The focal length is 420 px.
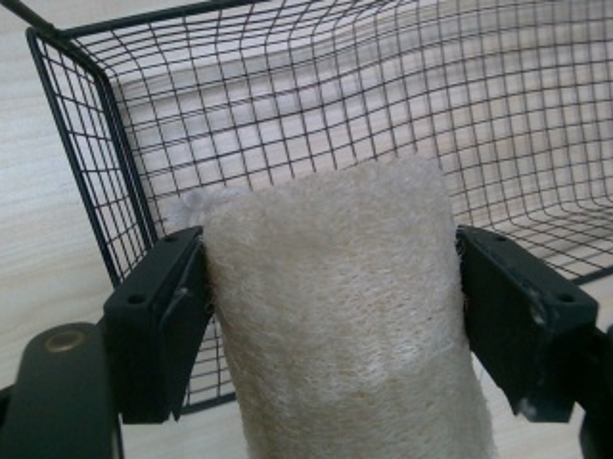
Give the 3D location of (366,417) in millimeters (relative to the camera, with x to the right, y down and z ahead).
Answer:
(11, 34, 74)

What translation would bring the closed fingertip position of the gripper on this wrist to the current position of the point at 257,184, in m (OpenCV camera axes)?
(-0.033, -0.033, 0.120)

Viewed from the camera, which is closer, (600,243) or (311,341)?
(311,341)

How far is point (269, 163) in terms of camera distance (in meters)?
0.234

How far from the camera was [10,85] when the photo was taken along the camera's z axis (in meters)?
0.198

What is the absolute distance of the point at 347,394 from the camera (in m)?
0.074

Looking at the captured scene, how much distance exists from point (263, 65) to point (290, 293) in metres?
0.183

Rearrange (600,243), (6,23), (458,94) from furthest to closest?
(600,243) > (458,94) > (6,23)

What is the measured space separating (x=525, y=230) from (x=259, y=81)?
19.6 cm

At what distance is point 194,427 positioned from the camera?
9.64 inches

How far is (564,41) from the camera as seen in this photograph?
26.7cm

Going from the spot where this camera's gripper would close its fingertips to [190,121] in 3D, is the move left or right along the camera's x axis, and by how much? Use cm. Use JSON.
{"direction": "left", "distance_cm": 6.8}

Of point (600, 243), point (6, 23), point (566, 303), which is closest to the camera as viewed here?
point (566, 303)

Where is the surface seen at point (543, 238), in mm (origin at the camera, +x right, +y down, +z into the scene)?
(158, 6, 282)

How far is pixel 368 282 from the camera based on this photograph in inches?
2.89

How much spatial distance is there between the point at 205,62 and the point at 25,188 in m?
0.113

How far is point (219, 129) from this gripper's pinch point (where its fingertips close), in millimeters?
138

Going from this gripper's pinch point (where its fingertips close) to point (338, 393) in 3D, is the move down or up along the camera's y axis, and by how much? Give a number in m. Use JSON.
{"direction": "down", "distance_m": 0.022}

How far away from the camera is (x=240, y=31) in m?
0.215

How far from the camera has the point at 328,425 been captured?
7.5cm

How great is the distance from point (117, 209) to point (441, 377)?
7.55 inches

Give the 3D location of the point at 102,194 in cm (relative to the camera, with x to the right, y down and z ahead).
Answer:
(-10.8, -1.9, 21.5)

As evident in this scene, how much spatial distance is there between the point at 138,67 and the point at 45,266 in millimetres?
115

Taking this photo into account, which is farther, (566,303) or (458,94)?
(458,94)

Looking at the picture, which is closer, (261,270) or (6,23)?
(261,270)

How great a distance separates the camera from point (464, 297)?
8.5 centimetres

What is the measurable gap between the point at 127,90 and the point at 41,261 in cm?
10.0
